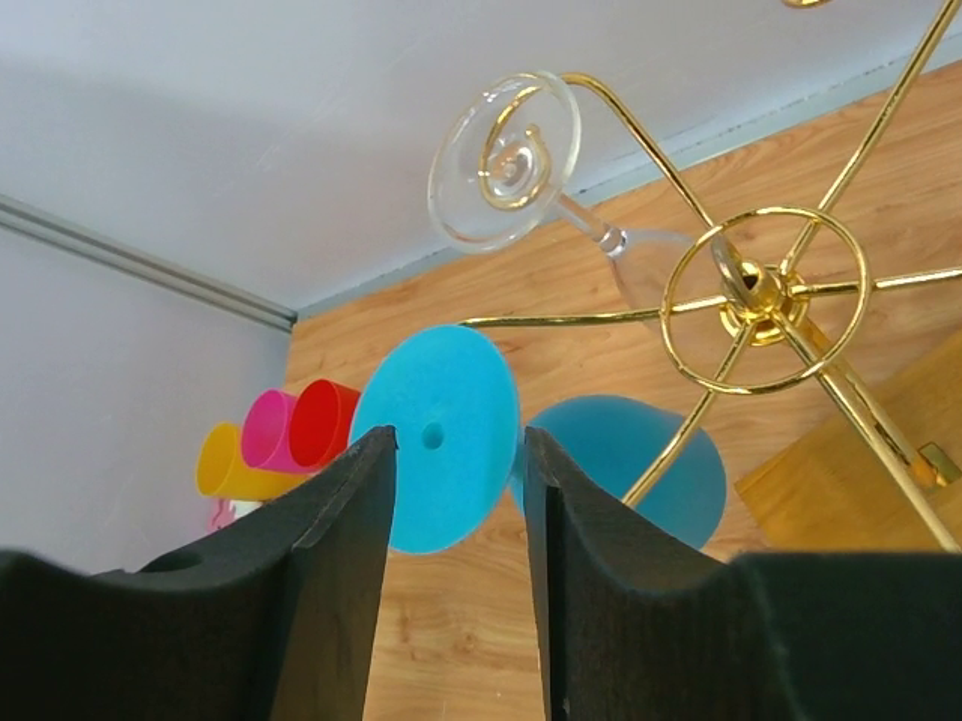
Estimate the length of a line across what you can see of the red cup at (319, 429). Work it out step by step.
Real size ≈ 8.5 cm
Edge pixels: (309, 467), (332, 381)
Size in pixels = √((332 − 309)² + (467 − 381)²) = 89 px
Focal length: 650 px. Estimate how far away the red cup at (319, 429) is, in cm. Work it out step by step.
Depth = focal length × real size ÷ size in pixels = 650 × 8.5 ÷ 89 = 62.1 cm
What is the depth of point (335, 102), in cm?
59.6
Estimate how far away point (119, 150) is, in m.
0.680
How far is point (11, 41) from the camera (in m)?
0.548
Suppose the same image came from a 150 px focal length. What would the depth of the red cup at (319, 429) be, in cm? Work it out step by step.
Depth = focal length × real size ÷ size in pixels = 150 × 8.5 ÷ 89 = 14.3 cm
